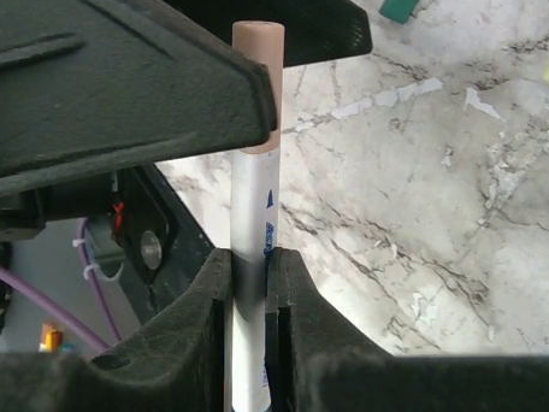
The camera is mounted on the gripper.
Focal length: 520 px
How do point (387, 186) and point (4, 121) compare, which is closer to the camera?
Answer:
Point (4, 121).
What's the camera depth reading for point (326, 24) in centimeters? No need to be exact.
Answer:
15 cm.
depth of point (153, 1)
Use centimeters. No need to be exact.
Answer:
9 cm.
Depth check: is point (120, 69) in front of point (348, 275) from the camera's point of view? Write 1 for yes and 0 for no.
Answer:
1
